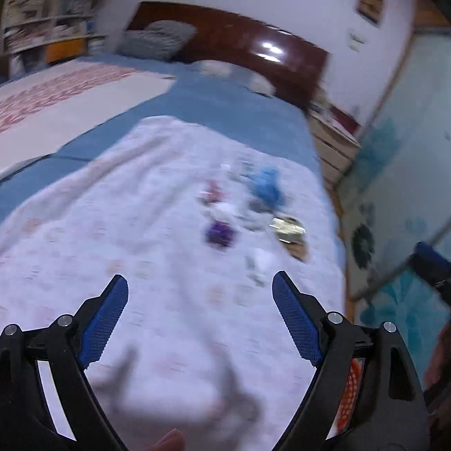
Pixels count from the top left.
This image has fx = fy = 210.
What's the purple wrapper located at (219,233)'s width (m)?

Approximately 0.043 metres.

Estimate depth: the shiny gold wrapper located at (288,227). (in m)

Approximately 0.351 metres.

In three-dimensional space, how far apart are the purple wrapper located at (219,233) and the shiny gold wrapper located at (288,227) (m)?

Approximately 0.130 metres.

What is the distance between the camera and the purple wrapper located at (219,233) (m)?

Approximately 0.320 metres.

